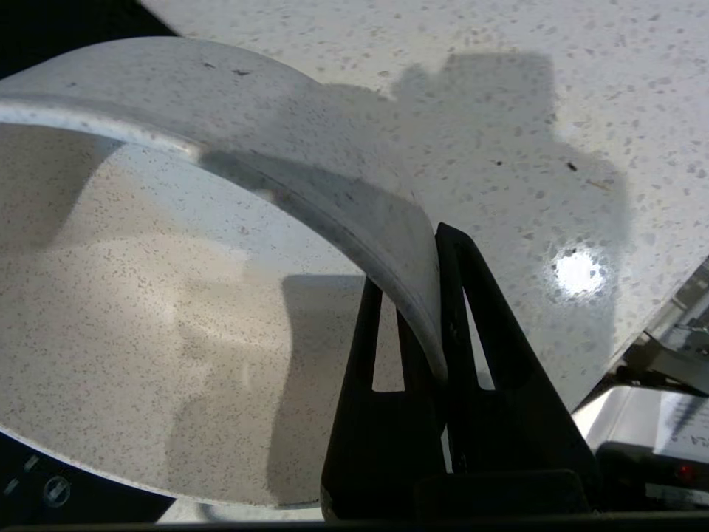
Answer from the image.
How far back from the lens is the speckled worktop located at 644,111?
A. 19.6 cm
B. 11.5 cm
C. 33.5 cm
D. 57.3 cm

A

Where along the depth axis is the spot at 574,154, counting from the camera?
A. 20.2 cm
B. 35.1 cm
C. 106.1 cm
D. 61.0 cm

A

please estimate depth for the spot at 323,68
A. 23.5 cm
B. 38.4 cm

A

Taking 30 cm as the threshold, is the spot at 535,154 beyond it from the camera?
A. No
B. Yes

A

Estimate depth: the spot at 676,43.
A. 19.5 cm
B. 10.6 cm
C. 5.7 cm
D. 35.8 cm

A

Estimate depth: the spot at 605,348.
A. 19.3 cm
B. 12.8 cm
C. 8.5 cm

A

